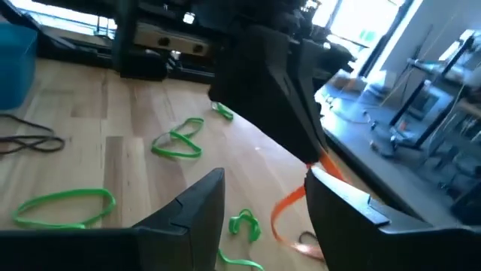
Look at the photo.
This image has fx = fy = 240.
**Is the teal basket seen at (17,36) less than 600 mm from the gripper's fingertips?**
Yes.

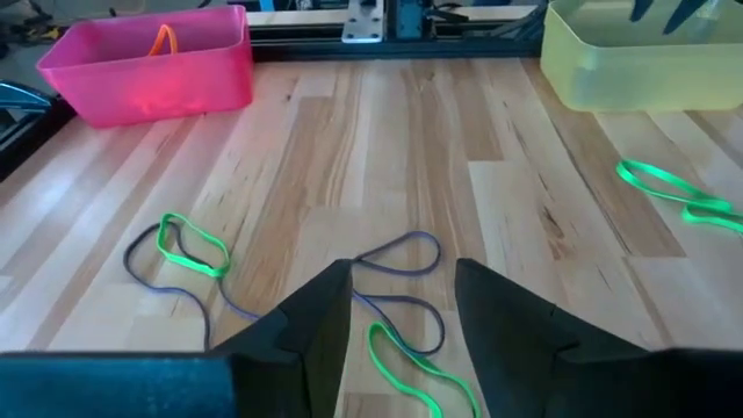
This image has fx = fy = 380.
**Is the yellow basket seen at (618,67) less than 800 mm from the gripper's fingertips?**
Yes.

